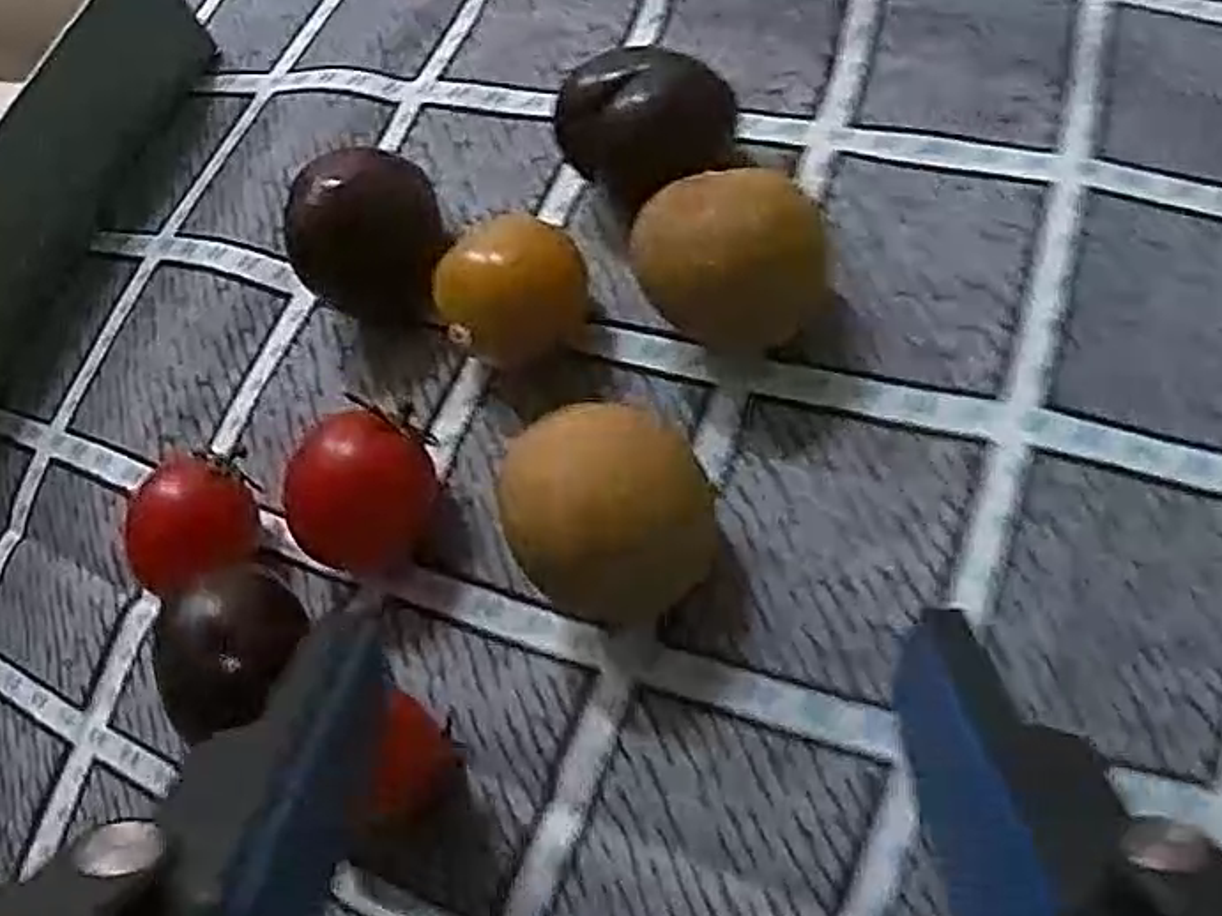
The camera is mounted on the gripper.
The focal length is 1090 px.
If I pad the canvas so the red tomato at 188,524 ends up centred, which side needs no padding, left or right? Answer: Right.
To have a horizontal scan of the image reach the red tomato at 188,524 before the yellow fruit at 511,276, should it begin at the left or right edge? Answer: Left.
